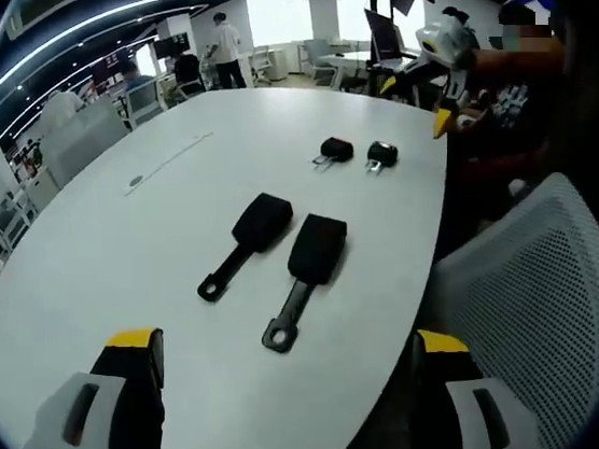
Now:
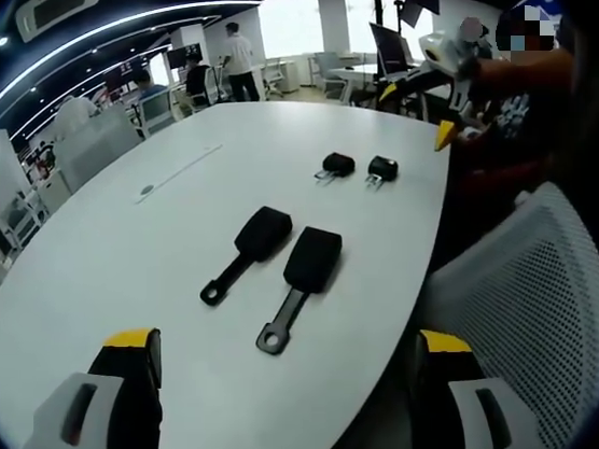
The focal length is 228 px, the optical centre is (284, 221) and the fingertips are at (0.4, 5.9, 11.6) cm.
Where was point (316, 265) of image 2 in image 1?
[321, 254]
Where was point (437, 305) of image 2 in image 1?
[444, 294]
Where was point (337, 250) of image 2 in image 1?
[342, 238]
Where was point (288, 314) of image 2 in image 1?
[293, 308]
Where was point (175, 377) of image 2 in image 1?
[176, 377]
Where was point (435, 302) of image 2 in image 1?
[442, 291]
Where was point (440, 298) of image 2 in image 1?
[447, 287]
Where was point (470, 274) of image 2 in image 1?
[478, 261]
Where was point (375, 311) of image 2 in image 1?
[383, 302]
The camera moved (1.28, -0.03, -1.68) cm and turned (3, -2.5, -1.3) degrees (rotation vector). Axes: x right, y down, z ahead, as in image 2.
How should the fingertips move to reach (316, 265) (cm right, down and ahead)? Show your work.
Match in image 1: (321, 254)
Lens distortion: small
Corrected for the turn = (321, 254) rotated by (-3, 2.5, 1.3) degrees = (331, 268)
Disparity in x = 331 - 316 = 15 px
Pixels from centre = 331 - 284 = 47 px
Depth = (focal length * move right - pixels from centre * move ahead) / disparity = (228 * 1.28 - 47 * (-1.68)) / 15 = (291.84 - (-78.96)) / 15 = 370.8 / 15 = 24.7 cm
Right of the camera = (x - centre x) * depth / focal length = (316 - 284) * 24.7 / 228 = 3.5 cm
Down from the camera = (y - centre y) * depth / focal length = (265 - 221) * 24.7 / 228 = 4.8 cm
Offset = (right, down, depth) - fingertips = (3.5, 4.8, 24.7) - (0.4, 5.9, 11.6) = (3.1, -1.1, 13.1) cm
Between the fingers? no
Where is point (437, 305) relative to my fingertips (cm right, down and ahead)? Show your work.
Match in image 1: (444, 294)
Lens distortion: too large to triangulate
Depth by eye ≈ 19.9 cm
Right of the camera ≈ 17.0 cm
Down from the camera ≈ 9.3 cm
Offset = (right, down, depth) - fingertips = (17.0, 9.3, 19.9) - (0.4, 5.9, 11.6) = (16.6, 3.4, 8.3) cm
Between the fingers? no
